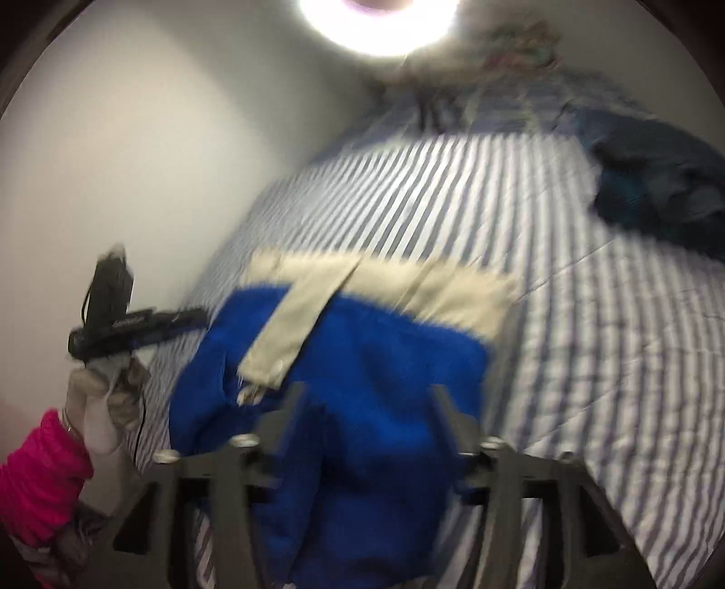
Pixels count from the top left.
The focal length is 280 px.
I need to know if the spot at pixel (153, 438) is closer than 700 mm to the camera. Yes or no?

Yes

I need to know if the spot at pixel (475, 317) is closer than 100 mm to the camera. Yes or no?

No

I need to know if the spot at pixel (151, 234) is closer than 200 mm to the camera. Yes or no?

No

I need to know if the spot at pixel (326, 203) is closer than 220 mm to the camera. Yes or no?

No

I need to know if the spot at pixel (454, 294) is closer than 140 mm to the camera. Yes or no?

No

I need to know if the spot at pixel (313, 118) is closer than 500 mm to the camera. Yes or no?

No

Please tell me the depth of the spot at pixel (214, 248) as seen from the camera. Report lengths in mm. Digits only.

542

